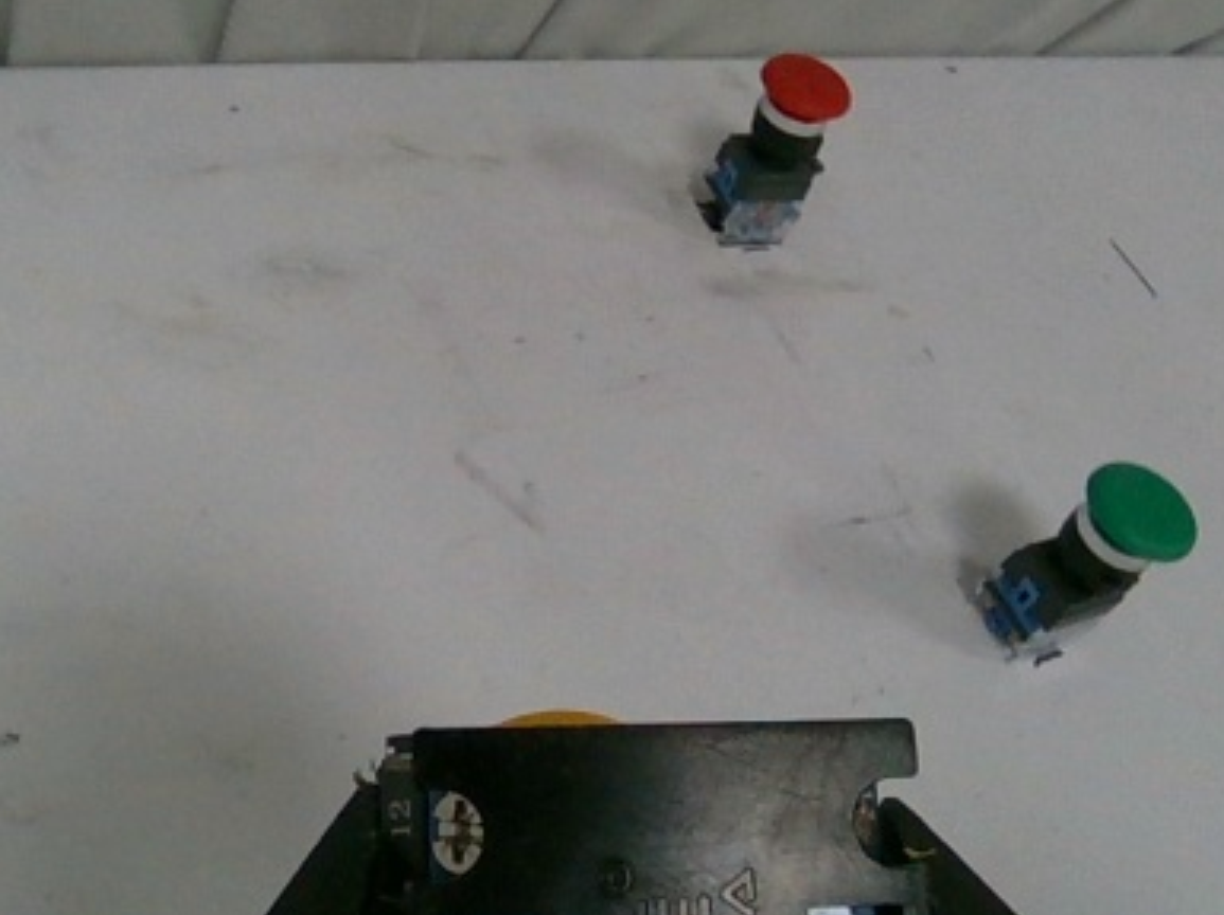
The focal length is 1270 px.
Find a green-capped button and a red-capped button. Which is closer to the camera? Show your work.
Green-capped button: pixel (1142, 513), depth: about 41.1 cm
Red-capped button: pixel (802, 84), depth: about 49.8 cm
Compare the depths: 41.1 < 49.8
Answer: green-capped button
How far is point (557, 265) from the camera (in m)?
0.509
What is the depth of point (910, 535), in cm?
47.1
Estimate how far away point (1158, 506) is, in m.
0.414
